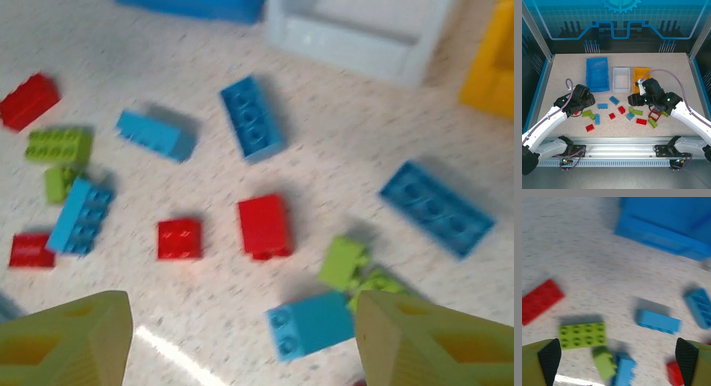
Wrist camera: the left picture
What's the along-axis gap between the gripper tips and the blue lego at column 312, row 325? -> 4 inches
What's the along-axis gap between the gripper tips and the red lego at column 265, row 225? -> 6 inches
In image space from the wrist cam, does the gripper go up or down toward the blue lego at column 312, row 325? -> Down
